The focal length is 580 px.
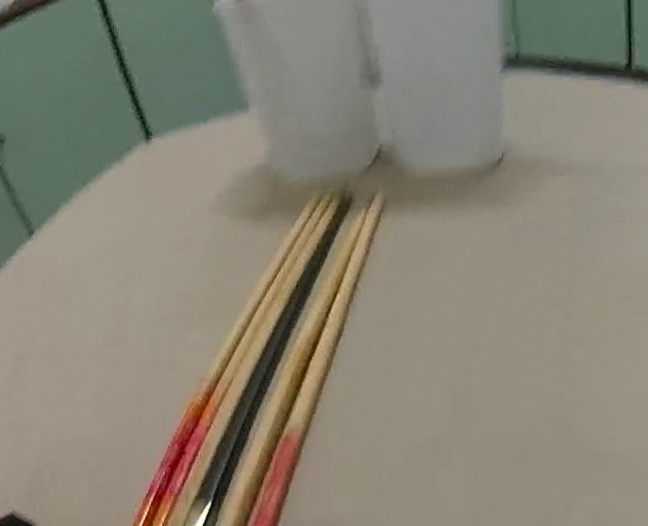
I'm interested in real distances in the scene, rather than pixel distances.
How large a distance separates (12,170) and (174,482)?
1.412 metres

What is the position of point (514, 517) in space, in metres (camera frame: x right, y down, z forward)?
(0.051, 0.068, 0.139)

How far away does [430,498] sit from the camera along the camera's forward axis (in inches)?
6.01

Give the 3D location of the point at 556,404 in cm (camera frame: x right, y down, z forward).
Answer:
(7.3, 4.3, 16.8)

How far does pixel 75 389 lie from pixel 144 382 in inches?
1.60

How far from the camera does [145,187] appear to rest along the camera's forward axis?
0.436m

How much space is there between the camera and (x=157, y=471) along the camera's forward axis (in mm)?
186

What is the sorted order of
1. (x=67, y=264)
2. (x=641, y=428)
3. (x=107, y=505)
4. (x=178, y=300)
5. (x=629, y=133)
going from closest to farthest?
(x=641, y=428) → (x=107, y=505) → (x=178, y=300) → (x=629, y=133) → (x=67, y=264)

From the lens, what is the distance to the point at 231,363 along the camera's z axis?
22.4 centimetres

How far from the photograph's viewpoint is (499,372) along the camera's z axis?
0.611ft

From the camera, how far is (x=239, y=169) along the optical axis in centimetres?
40.3

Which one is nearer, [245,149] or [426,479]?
[426,479]

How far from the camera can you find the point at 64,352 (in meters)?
0.275

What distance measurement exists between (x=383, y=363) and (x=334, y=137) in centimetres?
16.7

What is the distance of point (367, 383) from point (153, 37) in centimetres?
159.2

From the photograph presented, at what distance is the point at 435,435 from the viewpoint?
0.172 metres

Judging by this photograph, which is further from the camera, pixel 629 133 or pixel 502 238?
pixel 629 133

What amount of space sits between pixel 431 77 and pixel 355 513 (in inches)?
8.71

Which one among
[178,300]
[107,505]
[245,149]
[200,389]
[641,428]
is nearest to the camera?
[641,428]

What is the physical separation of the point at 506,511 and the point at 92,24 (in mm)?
1605

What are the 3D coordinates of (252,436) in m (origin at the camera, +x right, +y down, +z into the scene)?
(-0.026, 0.059, 0.192)

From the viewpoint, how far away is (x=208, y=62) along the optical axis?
168.0 centimetres

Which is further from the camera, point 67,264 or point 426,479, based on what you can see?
point 67,264
